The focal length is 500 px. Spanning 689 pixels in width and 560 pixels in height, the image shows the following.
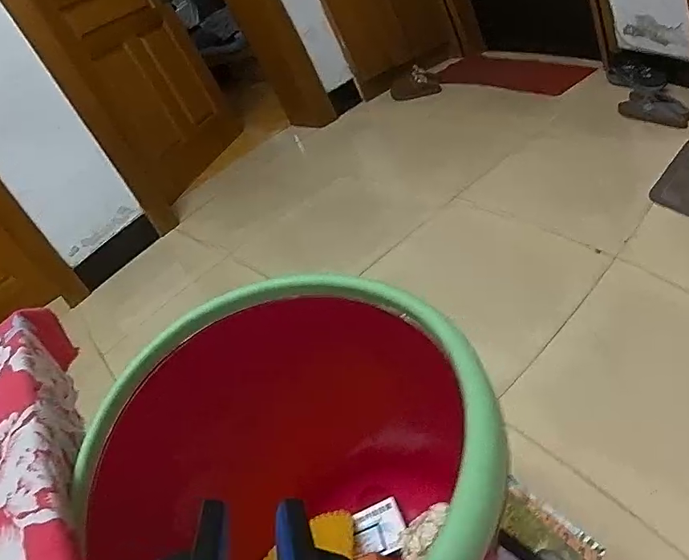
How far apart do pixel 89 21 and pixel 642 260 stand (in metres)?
2.129

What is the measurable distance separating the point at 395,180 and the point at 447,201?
25.7 centimetres

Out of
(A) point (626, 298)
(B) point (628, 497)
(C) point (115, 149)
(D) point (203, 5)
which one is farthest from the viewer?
(D) point (203, 5)

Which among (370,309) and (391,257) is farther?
(391,257)

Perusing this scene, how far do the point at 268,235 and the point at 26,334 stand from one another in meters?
1.180

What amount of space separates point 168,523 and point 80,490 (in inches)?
3.36

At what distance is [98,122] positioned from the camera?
158.4 cm

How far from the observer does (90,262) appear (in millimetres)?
1699

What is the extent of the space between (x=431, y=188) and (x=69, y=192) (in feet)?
4.079

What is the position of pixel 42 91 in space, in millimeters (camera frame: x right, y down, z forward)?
(-992, -728, 1416)

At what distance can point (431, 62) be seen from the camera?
245.8cm

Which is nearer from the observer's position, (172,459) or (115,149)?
(172,459)

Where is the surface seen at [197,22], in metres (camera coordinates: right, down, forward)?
(-1.197, -2.480, 4.024)

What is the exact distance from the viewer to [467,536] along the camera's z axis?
14.2 centimetres

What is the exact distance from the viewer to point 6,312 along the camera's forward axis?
175.7 cm

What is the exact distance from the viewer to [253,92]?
3.194 meters

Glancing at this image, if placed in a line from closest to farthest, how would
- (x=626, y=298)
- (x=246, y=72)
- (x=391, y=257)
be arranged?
(x=626, y=298), (x=391, y=257), (x=246, y=72)

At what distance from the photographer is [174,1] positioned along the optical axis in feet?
12.937

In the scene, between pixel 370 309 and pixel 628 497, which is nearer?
pixel 370 309

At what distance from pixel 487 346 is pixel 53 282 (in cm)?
157.3

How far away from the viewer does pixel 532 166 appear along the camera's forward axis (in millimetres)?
1380

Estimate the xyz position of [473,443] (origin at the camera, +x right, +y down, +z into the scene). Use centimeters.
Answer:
(4.8, 5.6, 16.7)

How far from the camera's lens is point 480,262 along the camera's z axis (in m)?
1.114
